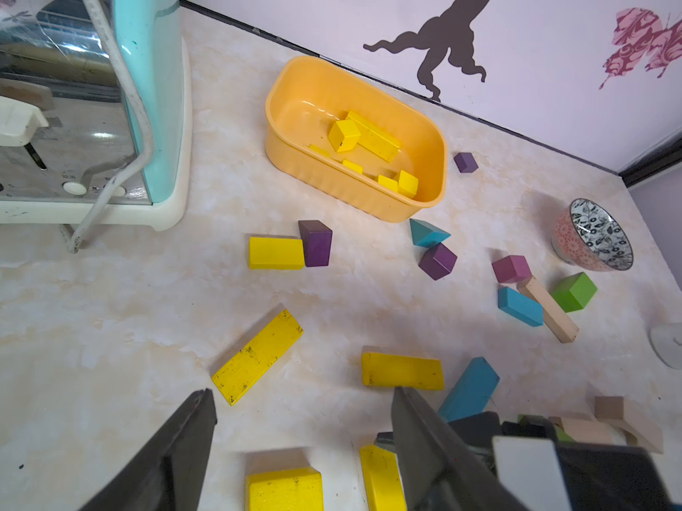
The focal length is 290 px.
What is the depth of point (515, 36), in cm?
51.1
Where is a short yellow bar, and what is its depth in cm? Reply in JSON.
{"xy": [387, 369], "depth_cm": 29.5}
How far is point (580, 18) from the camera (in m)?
0.48
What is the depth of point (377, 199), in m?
0.35
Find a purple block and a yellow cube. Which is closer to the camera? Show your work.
Purple block: pixel (438, 259), depth ~ 35.8 cm
Yellow cube: pixel (287, 490), depth ~ 21.9 cm
Compare the depths: 21.9 < 35.8
Closer: yellow cube
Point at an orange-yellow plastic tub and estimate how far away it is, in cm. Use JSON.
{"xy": [316, 91], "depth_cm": 42.1}
